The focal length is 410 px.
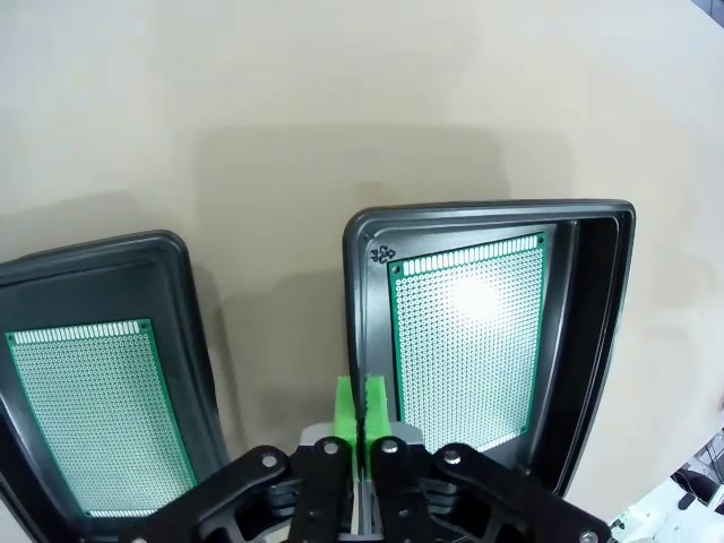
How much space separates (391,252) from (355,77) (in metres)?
0.081

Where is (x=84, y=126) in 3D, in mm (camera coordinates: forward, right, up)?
(130, -113, 61)

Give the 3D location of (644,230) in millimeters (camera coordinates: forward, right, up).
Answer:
(247, 206, 34)

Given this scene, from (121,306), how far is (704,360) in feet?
1.814

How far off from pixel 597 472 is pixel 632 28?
0.388 metres

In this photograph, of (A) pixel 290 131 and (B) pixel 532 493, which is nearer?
(B) pixel 532 493

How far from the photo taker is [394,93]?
16.8 cm

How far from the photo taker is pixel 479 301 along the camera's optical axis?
0.520 feet

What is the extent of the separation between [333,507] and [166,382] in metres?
0.117

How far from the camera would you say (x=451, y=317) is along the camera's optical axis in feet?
0.515

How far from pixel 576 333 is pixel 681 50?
10.80 inches

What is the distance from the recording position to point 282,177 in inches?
6.41

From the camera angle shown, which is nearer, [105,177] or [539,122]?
[105,177]

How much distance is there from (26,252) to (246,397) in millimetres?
124

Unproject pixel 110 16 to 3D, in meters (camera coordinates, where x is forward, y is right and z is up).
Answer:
(0.120, -0.104, 0.107)

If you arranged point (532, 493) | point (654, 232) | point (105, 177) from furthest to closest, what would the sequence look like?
point (654, 232), point (105, 177), point (532, 493)

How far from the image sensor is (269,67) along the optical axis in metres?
0.149

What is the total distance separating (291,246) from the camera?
0.172 m

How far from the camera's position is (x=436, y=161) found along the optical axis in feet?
0.599

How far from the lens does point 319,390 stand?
0.196 m

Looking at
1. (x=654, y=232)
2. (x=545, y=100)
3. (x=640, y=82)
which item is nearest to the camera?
(x=545, y=100)

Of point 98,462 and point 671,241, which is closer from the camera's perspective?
point 98,462

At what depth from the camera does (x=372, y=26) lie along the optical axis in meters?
0.156
